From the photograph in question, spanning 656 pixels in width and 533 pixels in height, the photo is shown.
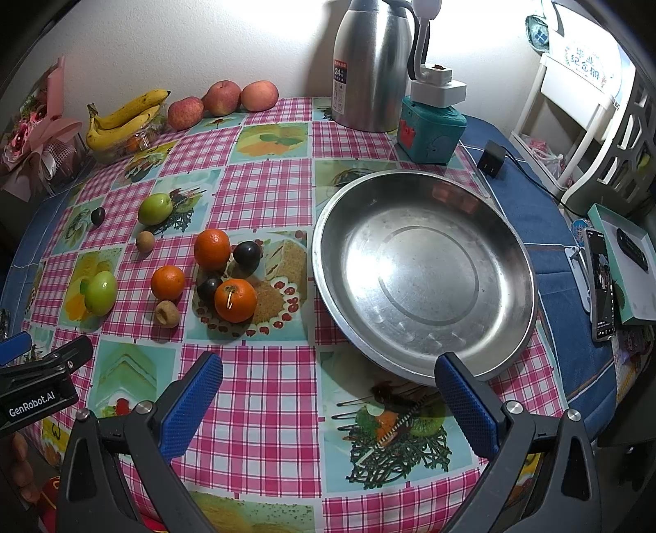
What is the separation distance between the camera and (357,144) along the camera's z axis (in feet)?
1.093

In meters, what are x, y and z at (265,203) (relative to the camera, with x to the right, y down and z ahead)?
(-0.071, -0.090, 0.273)

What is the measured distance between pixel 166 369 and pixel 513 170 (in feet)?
1.959

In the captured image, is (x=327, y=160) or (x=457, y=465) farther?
(x=327, y=160)

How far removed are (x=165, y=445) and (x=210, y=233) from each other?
0.635ft

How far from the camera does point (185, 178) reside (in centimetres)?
30.0

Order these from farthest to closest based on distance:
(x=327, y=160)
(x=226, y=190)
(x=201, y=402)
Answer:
(x=327, y=160) → (x=226, y=190) → (x=201, y=402)

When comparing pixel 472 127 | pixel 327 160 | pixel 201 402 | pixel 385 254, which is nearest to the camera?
pixel 201 402

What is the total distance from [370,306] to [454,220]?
6.08 inches

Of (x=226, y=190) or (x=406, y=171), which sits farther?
(x=226, y=190)

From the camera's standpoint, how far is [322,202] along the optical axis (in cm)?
27.5

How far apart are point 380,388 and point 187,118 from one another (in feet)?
1.762

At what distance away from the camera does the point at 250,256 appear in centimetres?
22.2

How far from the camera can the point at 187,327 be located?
0.204 metres

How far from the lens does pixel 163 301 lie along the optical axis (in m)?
0.191

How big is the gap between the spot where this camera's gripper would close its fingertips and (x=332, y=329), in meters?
0.080

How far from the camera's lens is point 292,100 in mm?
415

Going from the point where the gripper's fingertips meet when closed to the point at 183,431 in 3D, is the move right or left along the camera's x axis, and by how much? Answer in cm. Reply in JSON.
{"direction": "left", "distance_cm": 5.0}

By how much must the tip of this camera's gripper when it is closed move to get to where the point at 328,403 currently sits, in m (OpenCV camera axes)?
(0.000, 0.056, 0.046)

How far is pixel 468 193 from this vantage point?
250mm

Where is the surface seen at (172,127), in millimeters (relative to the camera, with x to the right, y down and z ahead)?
(-311, -313, 365)

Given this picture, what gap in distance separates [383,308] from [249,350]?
120 millimetres

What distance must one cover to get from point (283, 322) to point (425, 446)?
15.5 cm

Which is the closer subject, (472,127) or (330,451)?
(330,451)

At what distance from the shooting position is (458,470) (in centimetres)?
13.4

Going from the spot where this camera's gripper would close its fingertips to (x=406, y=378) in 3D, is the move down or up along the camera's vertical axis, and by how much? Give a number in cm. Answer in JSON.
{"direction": "down", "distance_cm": 3.0}

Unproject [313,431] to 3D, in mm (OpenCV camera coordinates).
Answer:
(-10, 109, 161)
